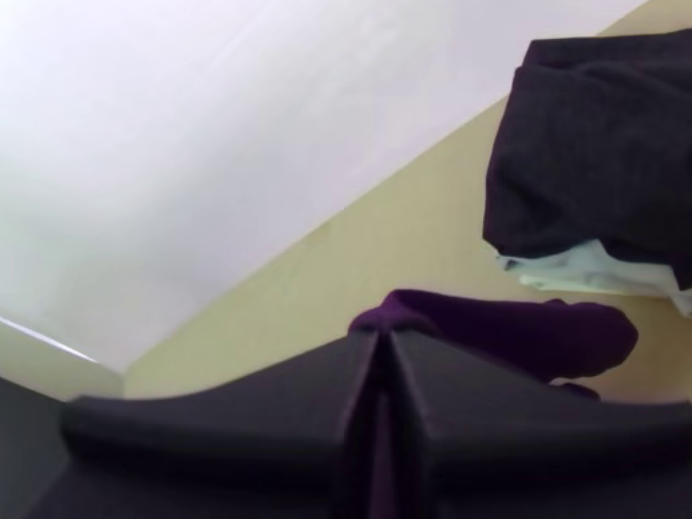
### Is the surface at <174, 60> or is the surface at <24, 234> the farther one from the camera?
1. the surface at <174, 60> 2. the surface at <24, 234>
2.

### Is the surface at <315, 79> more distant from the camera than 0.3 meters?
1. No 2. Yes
2.

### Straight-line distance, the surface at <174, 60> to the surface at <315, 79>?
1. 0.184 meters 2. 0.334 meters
1.

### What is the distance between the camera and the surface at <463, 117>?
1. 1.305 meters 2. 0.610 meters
2.

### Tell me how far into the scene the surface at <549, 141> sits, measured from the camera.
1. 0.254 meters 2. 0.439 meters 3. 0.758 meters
1.

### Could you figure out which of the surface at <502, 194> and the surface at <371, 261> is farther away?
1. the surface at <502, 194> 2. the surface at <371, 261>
2.

